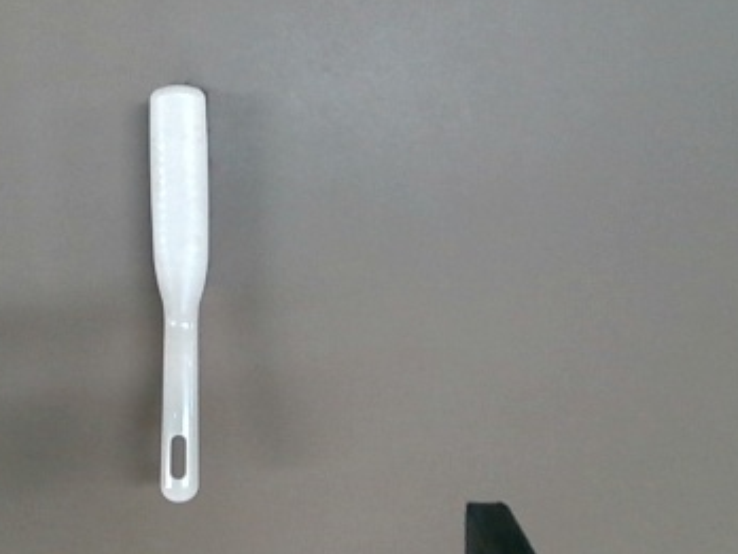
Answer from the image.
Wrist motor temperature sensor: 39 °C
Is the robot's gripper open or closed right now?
Can't tell from this view
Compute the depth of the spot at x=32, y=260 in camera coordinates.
58.1 cm.
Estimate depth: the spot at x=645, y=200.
64.9 cm.
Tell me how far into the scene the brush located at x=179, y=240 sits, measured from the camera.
55.1 cm.
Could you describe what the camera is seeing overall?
A long white object with a narrow handle and a slot near the handle's end lies on a plain grey-brown surface, towards the left. A dark shape, probably part of the gripper, pokes in at the bottom edge. The rest of the surface looks empty.
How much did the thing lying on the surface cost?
I can't tell its price from a photo.
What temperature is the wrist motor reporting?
39 °C
